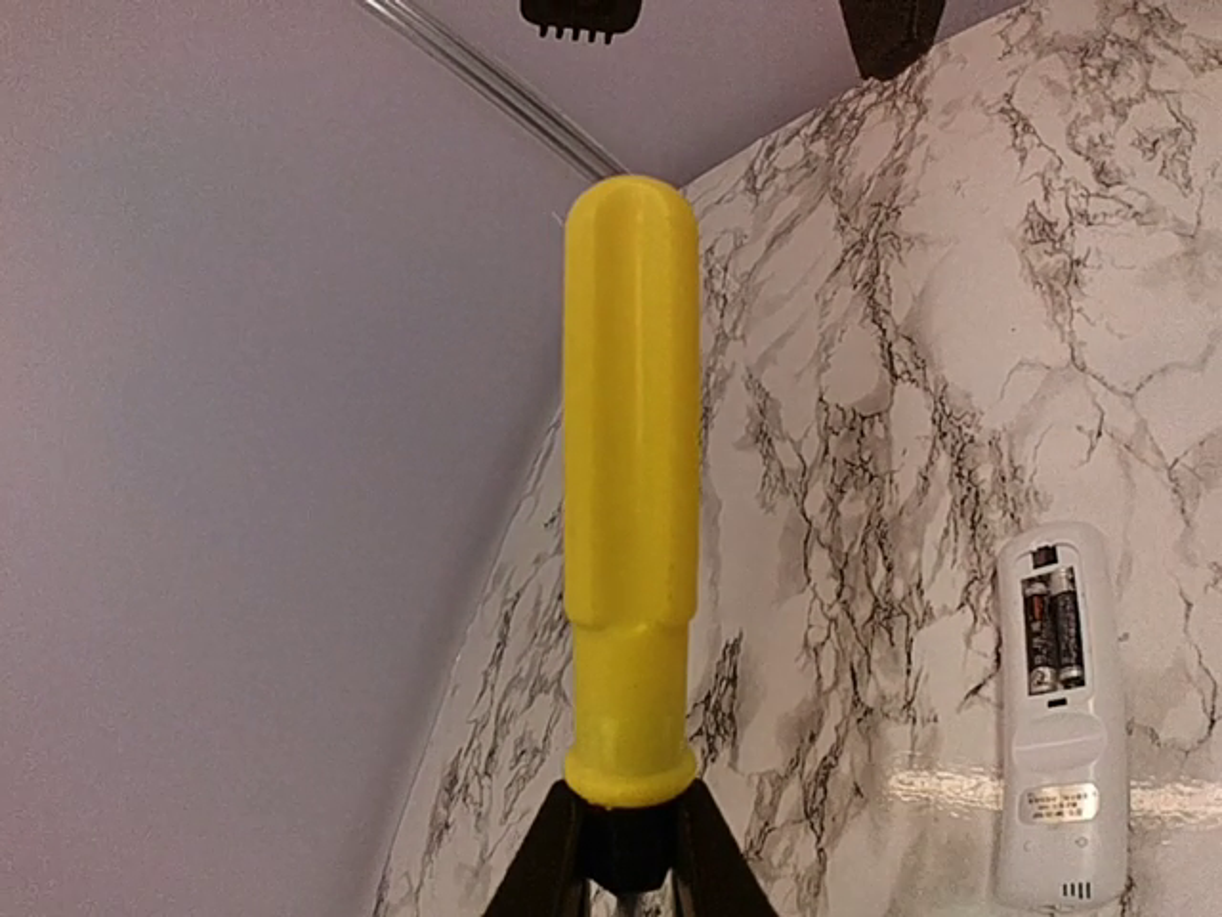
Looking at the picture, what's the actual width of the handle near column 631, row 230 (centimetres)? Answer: 1.6 cm.
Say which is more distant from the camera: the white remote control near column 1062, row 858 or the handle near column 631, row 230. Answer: The white remote control.
